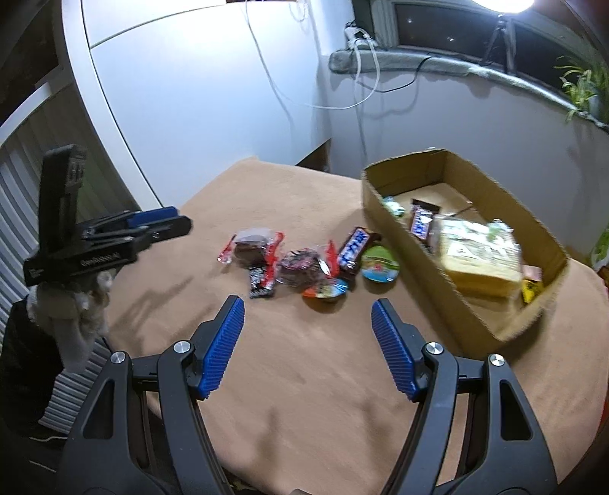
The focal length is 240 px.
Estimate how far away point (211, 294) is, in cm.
26.7
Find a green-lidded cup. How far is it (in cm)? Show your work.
Location: (378, 262)
Opposite edges: (360, 263), (399, 265)
Size in the image = sqrt((399 - 360)^2 + (265 - 263)^2) = 39 px
Physical size: about 4.2 cm
Depth = focal length * physical size / size in the image = 240 * 4.2 / 39 = 25.8 cm
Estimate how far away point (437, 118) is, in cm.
52.4
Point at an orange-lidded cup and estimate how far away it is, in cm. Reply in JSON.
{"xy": [326, 289], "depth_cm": 22.9}
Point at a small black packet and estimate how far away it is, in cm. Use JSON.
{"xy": [257, 287], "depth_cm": 25.7}
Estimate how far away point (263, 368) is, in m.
0.20
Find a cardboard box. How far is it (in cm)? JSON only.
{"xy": [418, 262], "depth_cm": 20.9}
